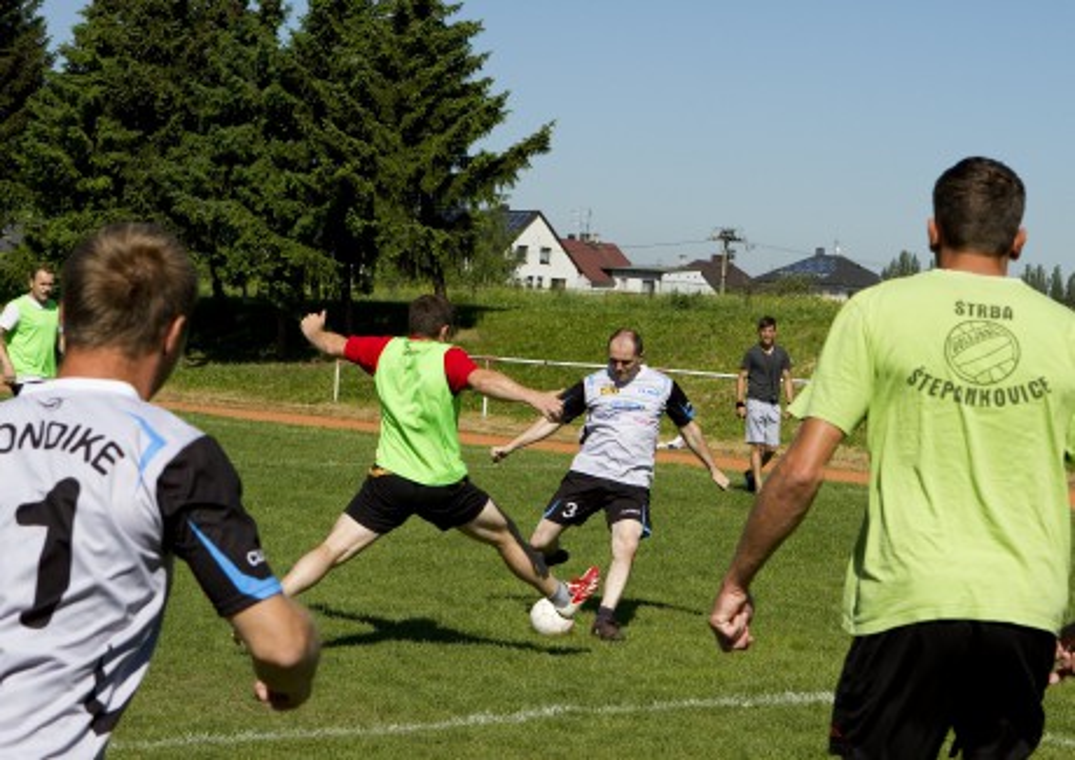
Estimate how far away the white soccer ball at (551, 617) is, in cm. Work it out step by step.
Endpoints: (533, 604), (569, 631)
Actual size ≈ 28.4 cm
Size in the image = sqrt((569 - 533)^2 + (631 - 604)^2) = 45 px
Focal length ≈ 1740 px
Distance = focal length * actual size / size in the image = 1740 * 28.4 / 45 = 1098.1 cm
